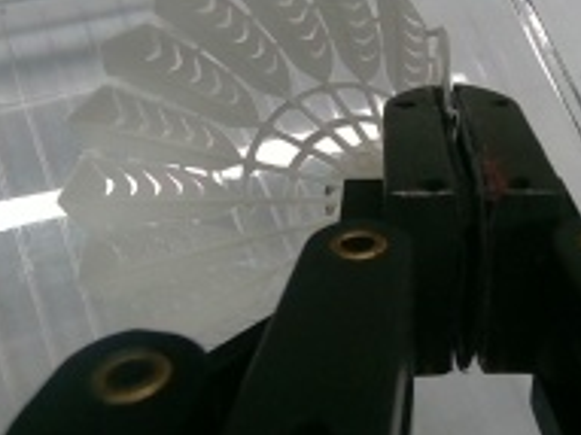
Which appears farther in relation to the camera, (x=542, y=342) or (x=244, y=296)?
(x=244, y=296)

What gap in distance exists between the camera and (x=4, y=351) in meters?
0.174

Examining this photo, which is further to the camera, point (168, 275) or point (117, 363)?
point (168, 275)

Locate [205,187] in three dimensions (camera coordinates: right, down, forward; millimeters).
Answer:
(-20, -8, 173)

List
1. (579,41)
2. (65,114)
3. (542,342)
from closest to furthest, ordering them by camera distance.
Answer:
(542,342) → (65,114) → (579,41)

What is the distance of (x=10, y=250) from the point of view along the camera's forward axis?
0.594 ft

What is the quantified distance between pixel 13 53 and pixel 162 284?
3.13 inches

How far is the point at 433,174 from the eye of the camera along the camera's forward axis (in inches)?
3.62

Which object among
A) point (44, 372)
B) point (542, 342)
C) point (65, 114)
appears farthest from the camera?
point (65, 114)

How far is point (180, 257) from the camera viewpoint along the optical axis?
175mm

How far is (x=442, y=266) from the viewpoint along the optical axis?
8.7cm

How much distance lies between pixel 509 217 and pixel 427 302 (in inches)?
0.63

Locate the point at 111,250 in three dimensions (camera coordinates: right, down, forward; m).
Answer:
(-0.043, 0.008, 0.176)

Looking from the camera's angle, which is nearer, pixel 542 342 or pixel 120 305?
pixel 542 342

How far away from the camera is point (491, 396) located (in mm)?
179

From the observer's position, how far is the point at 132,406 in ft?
0.203

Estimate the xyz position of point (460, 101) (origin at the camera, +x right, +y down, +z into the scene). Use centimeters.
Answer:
(3.2, -2.1, 11.8)

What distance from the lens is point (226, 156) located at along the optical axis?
6.80 inches

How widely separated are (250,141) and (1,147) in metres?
0.067

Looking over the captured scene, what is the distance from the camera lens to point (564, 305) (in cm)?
7.4

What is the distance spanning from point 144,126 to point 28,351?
0.061m

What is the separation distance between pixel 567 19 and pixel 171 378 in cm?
21.1
